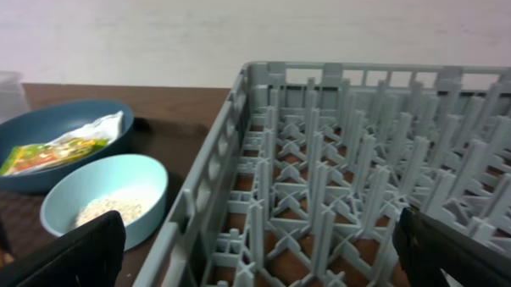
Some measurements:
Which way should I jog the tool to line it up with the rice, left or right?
left

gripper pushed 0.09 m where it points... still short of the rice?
yep

